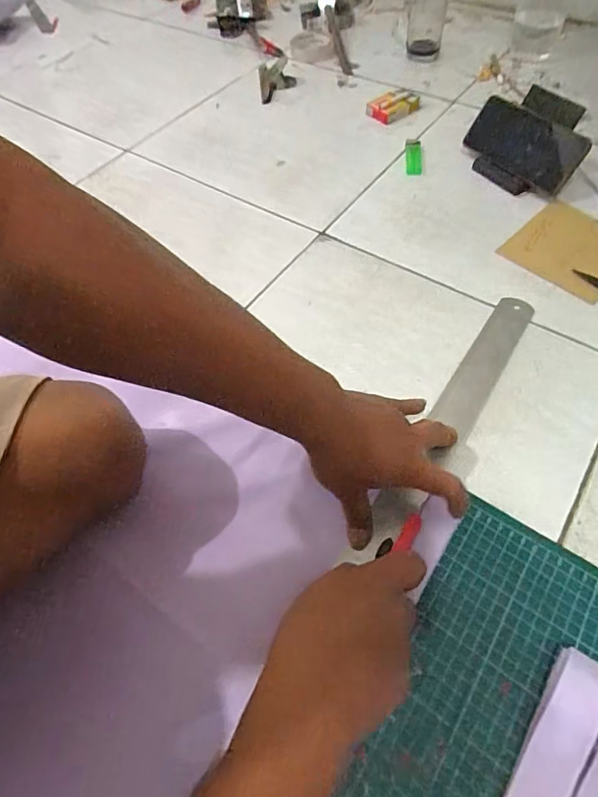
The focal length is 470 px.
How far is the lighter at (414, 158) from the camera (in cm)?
71.0
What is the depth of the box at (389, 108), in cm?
79.1
